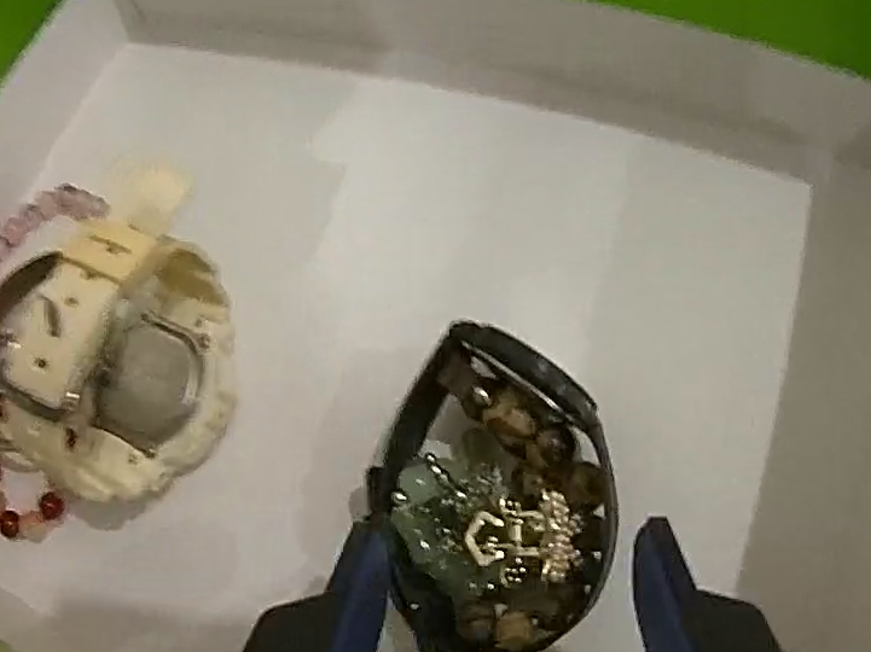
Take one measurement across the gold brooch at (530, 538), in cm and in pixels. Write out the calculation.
Physical span ≈ 2.4 cm
Opposite edges: (464, 546), (575, 534)
Span in pixels = sqrt((575 - 464)^2 + (546 - 534)^2) = 112 px
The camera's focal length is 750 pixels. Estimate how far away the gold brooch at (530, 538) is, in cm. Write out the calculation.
Depth = focal length * physical span / span in pixels = 750 * 2.4 / 112 = 16.1 cm
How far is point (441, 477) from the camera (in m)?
0.160
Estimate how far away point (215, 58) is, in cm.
23.3
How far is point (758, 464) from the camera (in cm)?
17.7
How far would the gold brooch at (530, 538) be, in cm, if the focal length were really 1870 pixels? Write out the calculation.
Depth = focal length * physical span / span in pixels = 1870 * 2.4 / 112 = 40.1 cm
